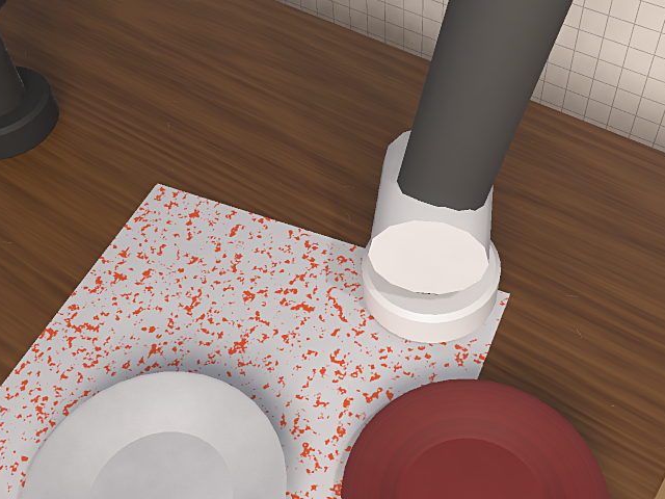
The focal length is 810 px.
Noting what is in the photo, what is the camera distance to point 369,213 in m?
0.674

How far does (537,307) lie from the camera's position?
60.6 cm

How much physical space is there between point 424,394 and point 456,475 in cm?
5.6

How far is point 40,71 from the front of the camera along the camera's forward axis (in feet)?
2.695

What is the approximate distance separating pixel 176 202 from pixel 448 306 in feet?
0.863

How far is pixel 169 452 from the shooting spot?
1.792 feet

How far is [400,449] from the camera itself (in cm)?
53.1

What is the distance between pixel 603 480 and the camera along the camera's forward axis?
498mm

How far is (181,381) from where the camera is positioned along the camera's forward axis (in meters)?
0.562

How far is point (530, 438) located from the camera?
529mm

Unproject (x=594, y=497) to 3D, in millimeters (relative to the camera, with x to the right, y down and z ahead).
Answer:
(161, 152, 494)

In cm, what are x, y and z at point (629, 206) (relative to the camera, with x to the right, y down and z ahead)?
(24.3, -3.5, 66.1)

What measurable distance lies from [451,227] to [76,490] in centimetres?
29.9

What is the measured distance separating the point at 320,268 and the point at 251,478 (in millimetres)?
182

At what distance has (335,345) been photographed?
594 millimetres

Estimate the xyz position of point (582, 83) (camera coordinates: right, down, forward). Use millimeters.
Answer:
(276, -183, 889)

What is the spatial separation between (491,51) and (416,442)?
0.867 ft
